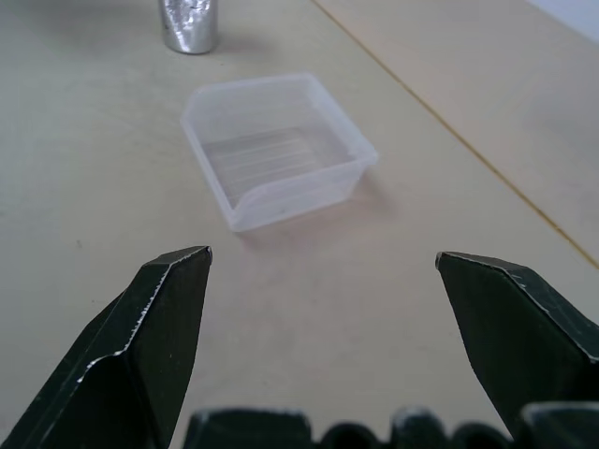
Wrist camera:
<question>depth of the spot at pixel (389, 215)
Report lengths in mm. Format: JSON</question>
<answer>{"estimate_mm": 268}</answer>
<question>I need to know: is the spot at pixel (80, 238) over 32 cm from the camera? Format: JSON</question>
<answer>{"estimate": false}</answer>
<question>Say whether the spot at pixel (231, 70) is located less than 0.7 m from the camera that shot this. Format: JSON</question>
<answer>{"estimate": true}</answer>
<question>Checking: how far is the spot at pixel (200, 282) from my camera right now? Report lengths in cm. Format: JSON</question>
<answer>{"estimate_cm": 9.4}</answer>
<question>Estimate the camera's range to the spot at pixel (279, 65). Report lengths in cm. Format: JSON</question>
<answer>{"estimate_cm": 35.9}</answer>
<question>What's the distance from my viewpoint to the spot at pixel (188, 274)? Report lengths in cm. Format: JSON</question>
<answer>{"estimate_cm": 8.4}</answer>
